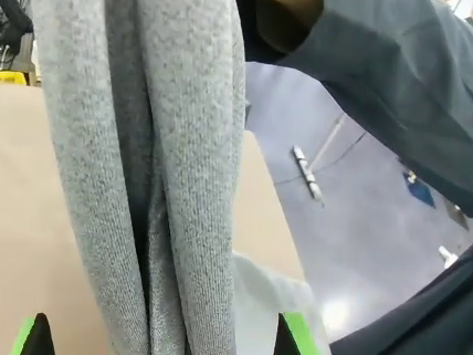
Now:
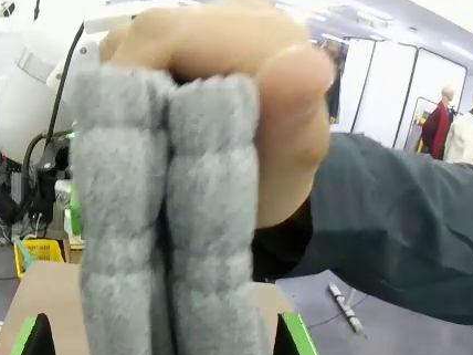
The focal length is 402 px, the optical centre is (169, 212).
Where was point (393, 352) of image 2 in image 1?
[348, 225]
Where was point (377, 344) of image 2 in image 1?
[333, 214]
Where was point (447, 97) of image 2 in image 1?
out of view
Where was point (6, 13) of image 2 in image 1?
out of view
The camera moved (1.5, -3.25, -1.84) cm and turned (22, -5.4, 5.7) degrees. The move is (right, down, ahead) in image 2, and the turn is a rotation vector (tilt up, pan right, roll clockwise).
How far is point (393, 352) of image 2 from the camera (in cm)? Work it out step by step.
Same point in image 1: (348, 225)
Lens distortion: too large to triangulate
Depth by eye ≈ 195.3 cm
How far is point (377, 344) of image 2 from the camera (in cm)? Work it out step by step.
Same point in image 1: (333, 214)
Lens distortion: too large to triangulate
Depth by eye ≈ 201.5 cm
